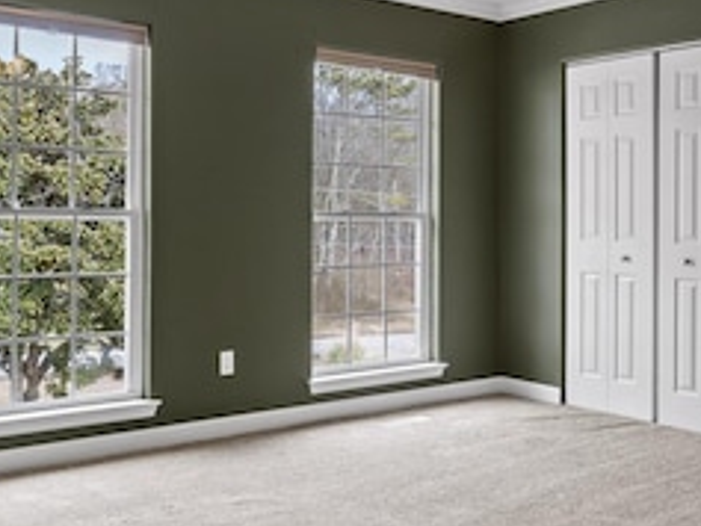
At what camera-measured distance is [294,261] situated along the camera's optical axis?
17.3 feet

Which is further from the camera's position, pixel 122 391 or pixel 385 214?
pixel 385 214

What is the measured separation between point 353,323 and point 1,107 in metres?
2.32

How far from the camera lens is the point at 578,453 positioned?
4675 mm

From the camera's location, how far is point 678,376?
5.20 meters

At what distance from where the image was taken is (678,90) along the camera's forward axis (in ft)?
16.9

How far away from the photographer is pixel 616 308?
553cm

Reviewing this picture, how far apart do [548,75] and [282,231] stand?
2.02m

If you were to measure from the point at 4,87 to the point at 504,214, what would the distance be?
3219mm

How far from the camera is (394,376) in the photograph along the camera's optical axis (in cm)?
572

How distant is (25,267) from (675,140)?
3461mm

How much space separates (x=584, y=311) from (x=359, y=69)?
1.99 m

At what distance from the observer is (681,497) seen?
3.94 meters

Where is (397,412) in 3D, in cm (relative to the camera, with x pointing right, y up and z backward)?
(29, -88, -567)

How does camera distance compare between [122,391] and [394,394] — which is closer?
[122,391]

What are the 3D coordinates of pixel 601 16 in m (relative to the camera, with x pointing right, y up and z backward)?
(1.50, 1.47, -5.53)

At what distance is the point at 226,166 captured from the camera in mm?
5008

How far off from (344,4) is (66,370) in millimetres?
2554

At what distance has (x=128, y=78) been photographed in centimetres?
476

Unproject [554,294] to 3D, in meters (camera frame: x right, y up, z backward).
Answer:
(1.28, -0.18, -5.88)
